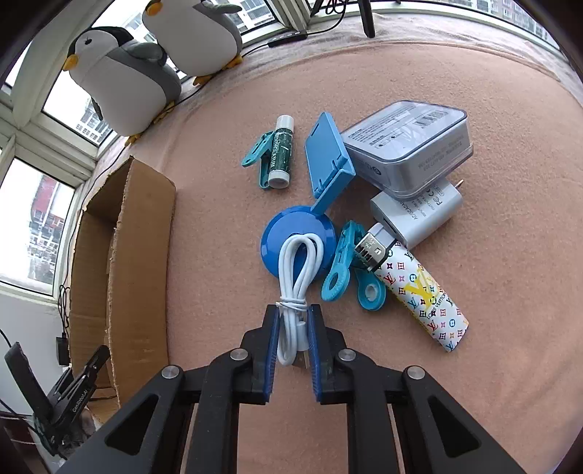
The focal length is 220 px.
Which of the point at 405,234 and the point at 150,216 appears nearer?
the point at 405,234

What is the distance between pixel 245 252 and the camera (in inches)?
6.45

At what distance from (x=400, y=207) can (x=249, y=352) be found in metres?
0.101

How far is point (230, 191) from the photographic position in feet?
0.609

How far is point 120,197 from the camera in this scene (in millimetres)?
214

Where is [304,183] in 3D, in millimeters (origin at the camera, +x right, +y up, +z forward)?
(9, 51, 161)

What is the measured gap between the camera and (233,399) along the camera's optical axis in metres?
0.059

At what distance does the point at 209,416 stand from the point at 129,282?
140 mm

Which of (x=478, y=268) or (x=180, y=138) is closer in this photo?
(x=478, y=268)

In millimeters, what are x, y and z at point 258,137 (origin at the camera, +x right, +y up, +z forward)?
(-32, 110, 193)

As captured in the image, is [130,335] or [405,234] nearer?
[405,234]

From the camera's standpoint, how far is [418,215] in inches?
4.10

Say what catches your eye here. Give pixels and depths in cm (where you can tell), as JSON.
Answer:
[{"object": "patterned lighter", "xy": [418, 287], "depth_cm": 10.0}, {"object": "grey case", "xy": [407, 145], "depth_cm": 8.8}, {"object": "bundled white cable", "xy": [297, 263]}, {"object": "white charger", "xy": [418, 215], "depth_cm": 10.4}, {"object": "green lip balm", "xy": [282, 153], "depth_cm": 15.9}]

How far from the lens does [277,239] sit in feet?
0.466

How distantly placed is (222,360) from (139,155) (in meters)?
0.402

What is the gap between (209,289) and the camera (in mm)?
168

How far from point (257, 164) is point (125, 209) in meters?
0.119

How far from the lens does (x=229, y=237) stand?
173 mm
